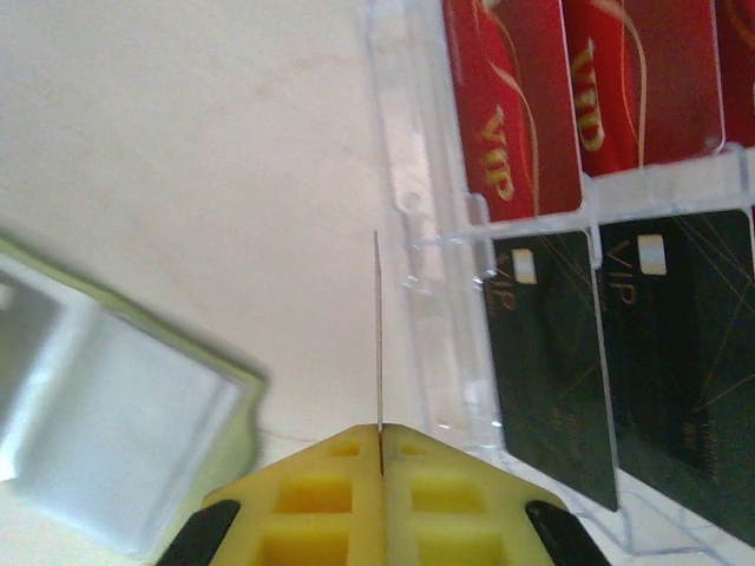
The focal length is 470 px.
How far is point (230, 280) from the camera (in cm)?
20.6
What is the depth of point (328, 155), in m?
0.199
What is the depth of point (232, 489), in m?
0.067
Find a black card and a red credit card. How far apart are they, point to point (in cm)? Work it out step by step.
Black card: at (538, 297), depth ~ 15.4 cm
Red credit card: at (486, 46), depth ~ 14.6 cm
Gap in the image plane ~ 8.2 cm
Depth gap = 15.4 - 14.6 = 0.8 cm
Straight-line distance = sqrt(gap in the image plane**2 + depth gap**2) = sqrt(8.2**2 + 0.8**2) = 8.2 cm
